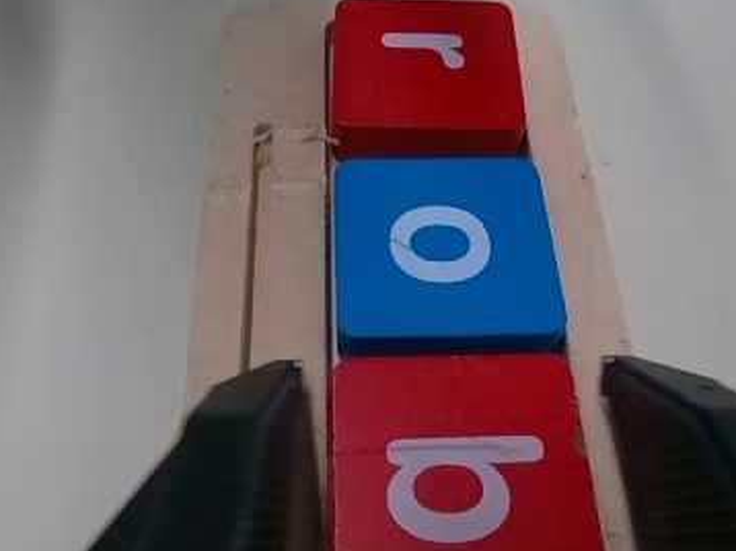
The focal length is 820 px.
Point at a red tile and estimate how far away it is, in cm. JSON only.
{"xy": [459, 473], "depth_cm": 9.3}
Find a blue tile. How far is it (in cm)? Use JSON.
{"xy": [447, 268], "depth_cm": 10.6}
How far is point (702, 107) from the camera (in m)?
0.150
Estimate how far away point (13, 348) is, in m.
0.120
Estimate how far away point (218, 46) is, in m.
0.156
